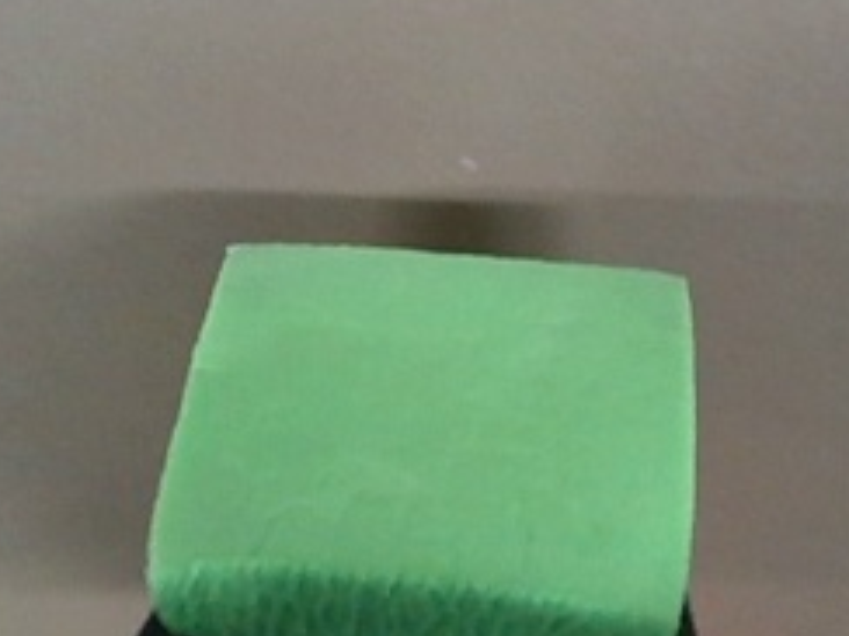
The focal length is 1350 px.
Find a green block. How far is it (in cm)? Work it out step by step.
Location: (426, 505)
Endpoints: (151, 577), (675, 621)
Span in pixels = √((675 - 151)² + (621 - 577)²) = 526 px
Real span ≈ 5.2 cm
Depth = focal length × real span / span in pixels = 1350 × 5.2 / 526 = 13.3 cm
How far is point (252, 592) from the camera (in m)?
0.132
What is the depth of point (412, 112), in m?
0.204
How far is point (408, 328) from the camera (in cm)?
16.2
